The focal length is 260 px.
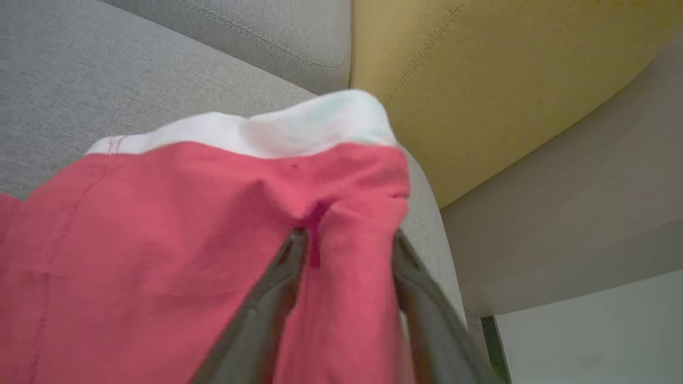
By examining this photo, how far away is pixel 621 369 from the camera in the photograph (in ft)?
1.599

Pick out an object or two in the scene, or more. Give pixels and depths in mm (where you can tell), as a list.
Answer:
- cushion [107, 80]: 173 mm
- garment [160, 240]

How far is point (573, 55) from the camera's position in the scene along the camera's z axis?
12.09 inches

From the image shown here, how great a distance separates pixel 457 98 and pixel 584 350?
0.613 m

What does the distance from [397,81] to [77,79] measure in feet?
1.122

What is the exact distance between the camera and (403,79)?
14.37 inches

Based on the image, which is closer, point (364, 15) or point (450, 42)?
point (450, 42)

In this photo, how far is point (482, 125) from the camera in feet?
1.276

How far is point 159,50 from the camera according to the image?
21.6 cm

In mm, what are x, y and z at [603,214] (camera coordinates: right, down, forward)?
(373, 1, 362)

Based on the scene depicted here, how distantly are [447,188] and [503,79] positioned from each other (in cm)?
21.3

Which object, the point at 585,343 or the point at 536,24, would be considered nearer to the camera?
the point at 536,24

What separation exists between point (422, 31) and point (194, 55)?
270 millimetres

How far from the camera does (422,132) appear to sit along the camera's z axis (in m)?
0.405

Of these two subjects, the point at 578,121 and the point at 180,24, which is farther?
the point at 578,121

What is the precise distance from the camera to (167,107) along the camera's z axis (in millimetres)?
186

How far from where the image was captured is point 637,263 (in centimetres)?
39.2

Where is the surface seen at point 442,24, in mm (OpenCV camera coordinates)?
(120, -226, 308)
